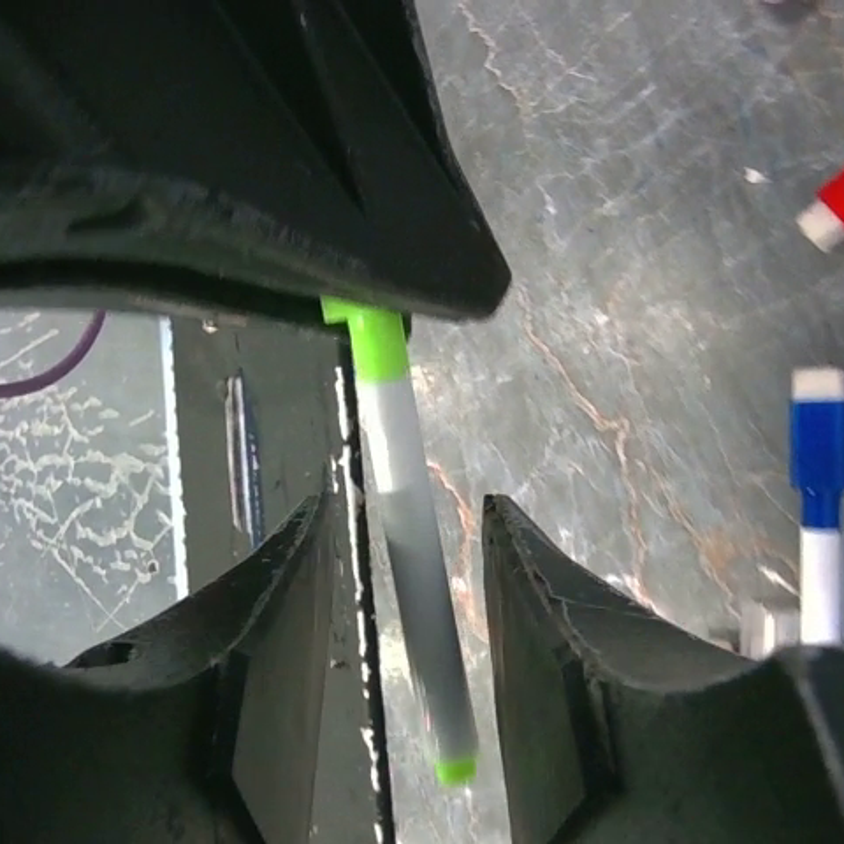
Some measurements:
**Given the gripper's current pointing direction, how far ahead of the fingertips is the pen at [375, 326]? Use a full sentence.**
Along where the gripper points, the separation between its tips and the pen at [375, 326] is 1.1 centimeters.

**Need the left-right offset of the pen at [375, 326] wrt the fingertips. Use a full sentence.**
The side-to-side move that centers the gripper on the pen at [375, 326] is 0.5 centimeters to the left.

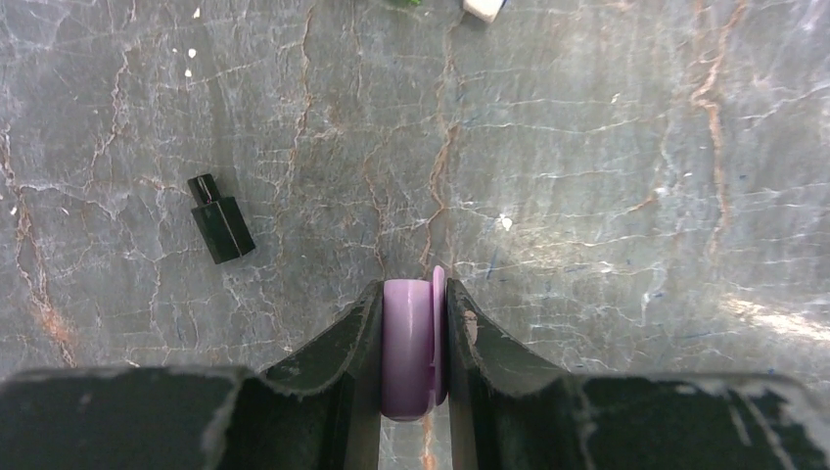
**Given the gripper's current pointing direction, how far ahead of the fingertips is the black cap? Use a full sentence.**
Along where the gripper points, the separation between its tips and the black cap is 2.8 centimeters.

**Need the left-right offset of the black cap wrt the fingertips. Use a full sentence.**
The side-to-side move that centers the gripper on the black cap is 7.5 centimeters to the left.

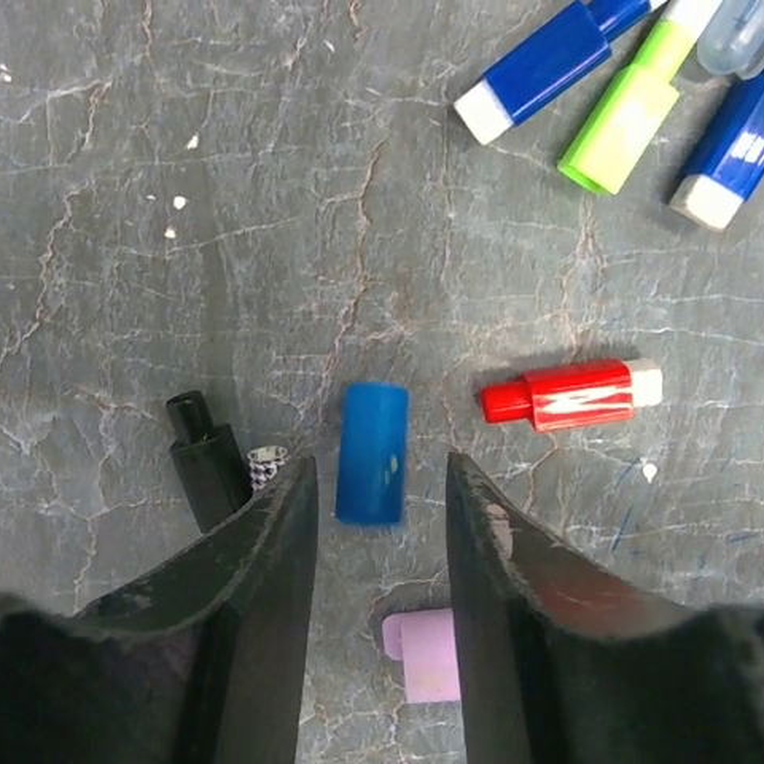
**Given the gripper's current pointing direction, how far ahead of the fingertips is the green-capped pen? Use a full sentence.**
Along where the gripper points, the separation between its tips and the green-capped pen is 5.3 centimeters.

**Need the left-right offset of the green-capped pen wrt the fingertips. Use a full sentence.**
The side-to-side move that centers the gripper on the green-capped pen is 5.3 centimeters to the right.

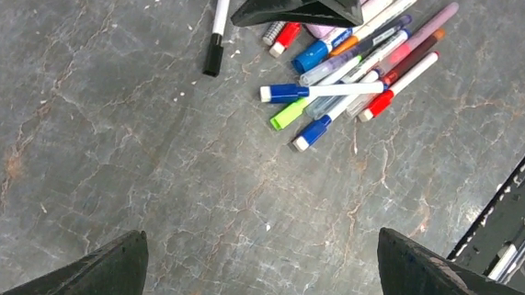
**Given the gripper's current pointing direction, how far ahead of the fingertips is the small metal spring? Use a full sentence.**
Along where the gripper points, the separation between its tips and the small metal spring is 23.1 centimeters.

**Need the left-right offset of the small metal spring wrt the fingertips. Use a full sentence.**
The side-to-side move that centers the gripper on the small metal spring is 0.6 centimeters to the right.

